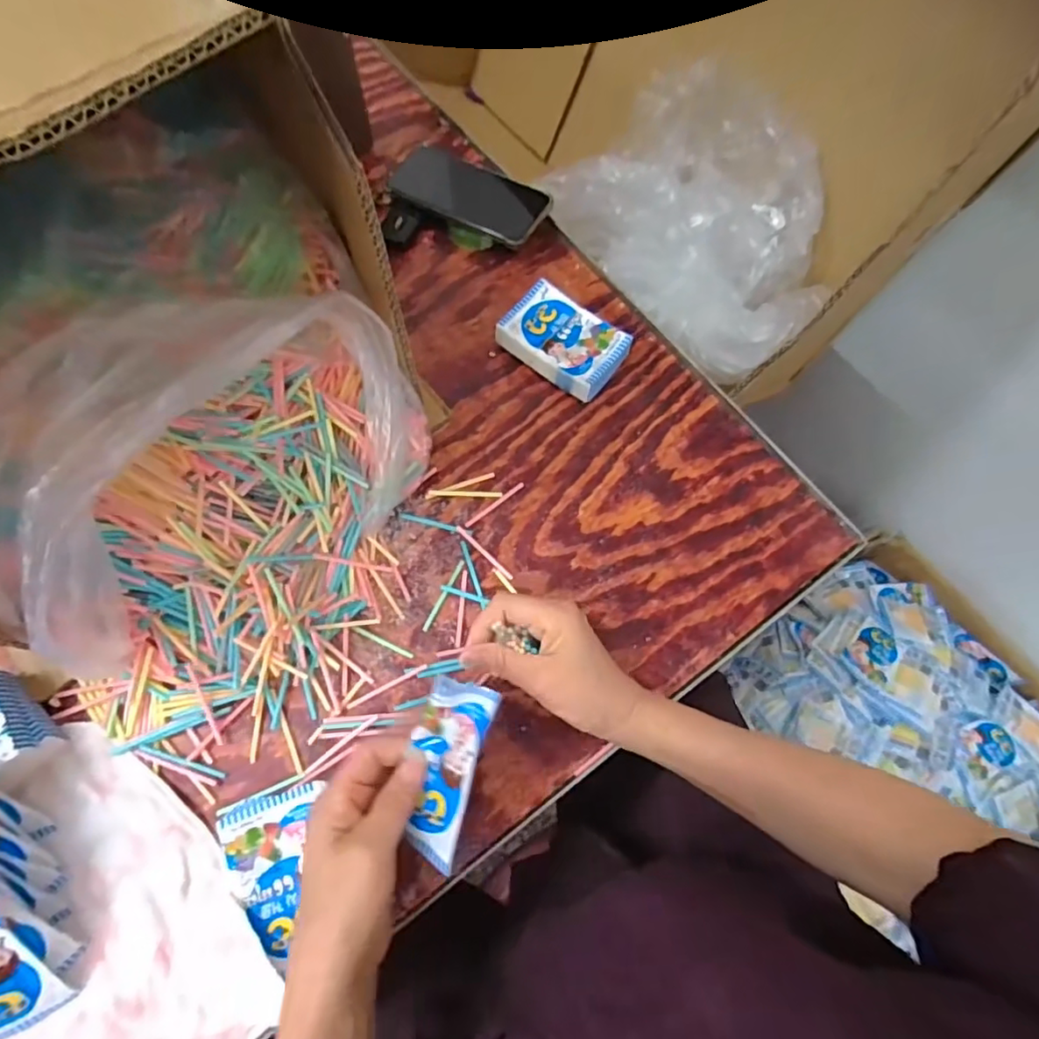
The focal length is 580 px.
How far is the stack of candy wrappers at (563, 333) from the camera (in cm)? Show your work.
Edges: (512, 307), (614, 375)
Physical size ≈ 11.3 cm
Apparent size = sqrt((614 - 512)^2 + (375 - 307)^2) = 123 px
Depth = focal length * physical size / apparent size = 580 * 11.3 / 123 = 53.3 cm
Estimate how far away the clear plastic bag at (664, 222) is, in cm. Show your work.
Edges: (635, 101), (825, 302)
Physical size ≈ 28.3 cm
Apparent size = sqrt((825 - 635)^2 + (302 - 101)^2) = 277 px
Depth = focal length * physical size / apparent size = 580 * 28.3 / 277 = 59.3 cm
